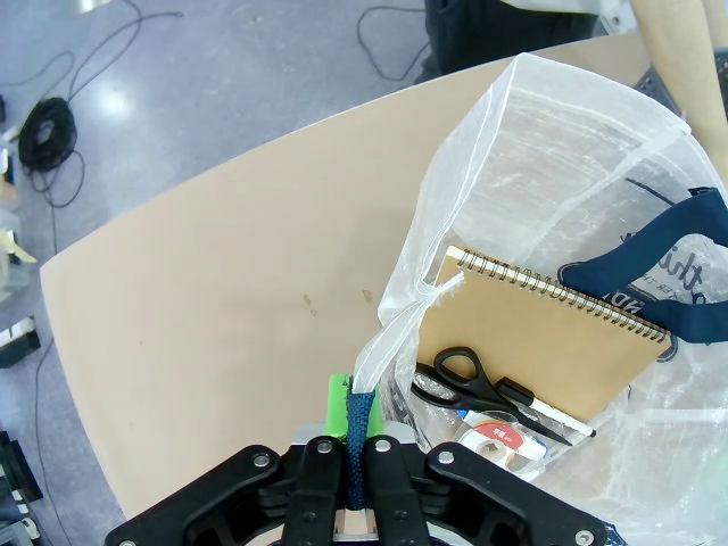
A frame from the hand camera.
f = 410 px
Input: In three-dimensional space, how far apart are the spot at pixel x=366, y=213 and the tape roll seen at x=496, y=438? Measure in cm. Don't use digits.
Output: twenty-four centimetres
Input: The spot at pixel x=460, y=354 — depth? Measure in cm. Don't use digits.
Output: twenty-eight centimetres
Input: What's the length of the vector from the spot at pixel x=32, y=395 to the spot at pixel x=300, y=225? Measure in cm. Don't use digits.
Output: one hundred seventy-five centimetres
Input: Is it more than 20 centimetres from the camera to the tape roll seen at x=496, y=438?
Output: yep
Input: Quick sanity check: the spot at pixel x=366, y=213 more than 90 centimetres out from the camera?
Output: nope
